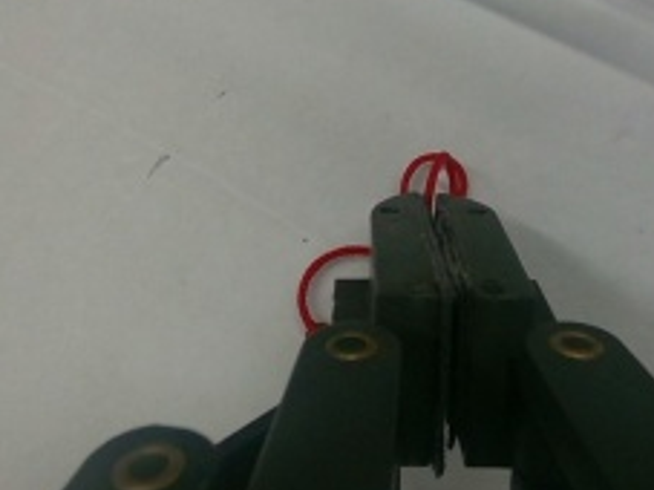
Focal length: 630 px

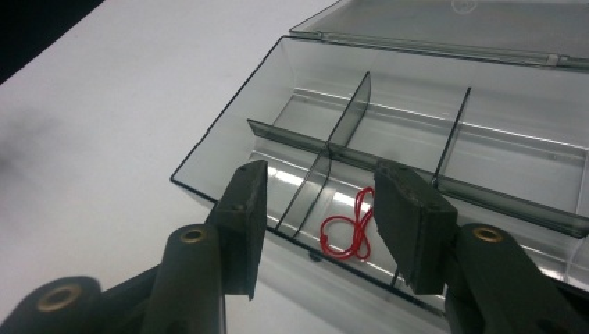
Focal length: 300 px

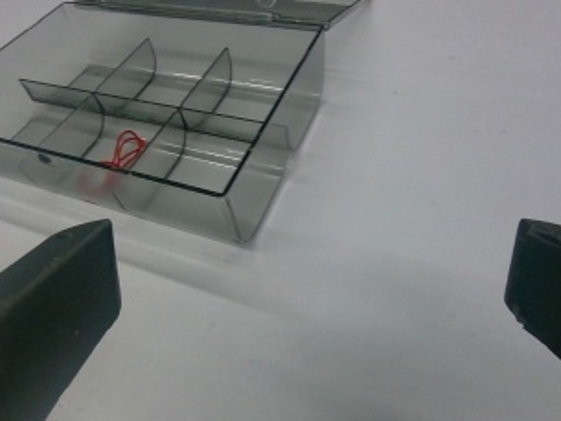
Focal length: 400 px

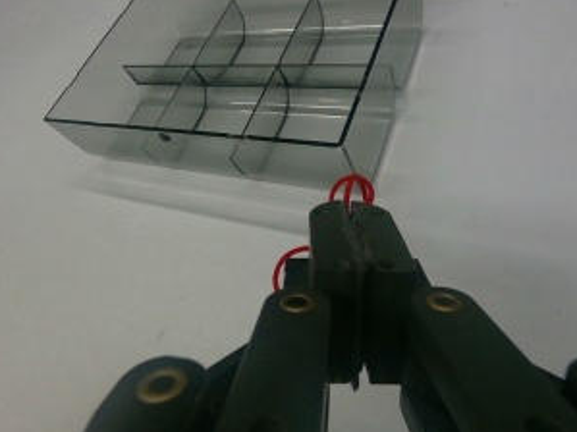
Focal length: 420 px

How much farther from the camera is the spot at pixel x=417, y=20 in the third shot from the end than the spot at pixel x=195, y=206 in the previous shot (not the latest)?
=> 86 millimetres
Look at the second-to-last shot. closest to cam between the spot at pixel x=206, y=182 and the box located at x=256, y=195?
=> the box located at x=256, y=195
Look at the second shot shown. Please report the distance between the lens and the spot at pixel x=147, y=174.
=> around 235 millimetres
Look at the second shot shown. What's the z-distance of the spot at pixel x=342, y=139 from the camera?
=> around 184 millimetres
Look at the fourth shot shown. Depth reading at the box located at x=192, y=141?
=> around 195 millimetres
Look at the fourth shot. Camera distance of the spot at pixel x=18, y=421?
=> around 203 millimetres
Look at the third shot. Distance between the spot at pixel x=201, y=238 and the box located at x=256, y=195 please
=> around 36 millimetres
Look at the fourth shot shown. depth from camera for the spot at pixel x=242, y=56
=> around 275 millimetres
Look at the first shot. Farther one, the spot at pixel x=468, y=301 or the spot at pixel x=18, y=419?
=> the spot at pixel x=18, y=419
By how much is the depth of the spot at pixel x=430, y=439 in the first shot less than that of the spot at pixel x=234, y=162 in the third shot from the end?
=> 117 millimetres
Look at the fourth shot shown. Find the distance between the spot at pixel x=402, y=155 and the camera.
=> around 196 millimetres
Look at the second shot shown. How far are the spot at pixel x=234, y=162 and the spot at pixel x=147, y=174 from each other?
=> around 83 millimetres
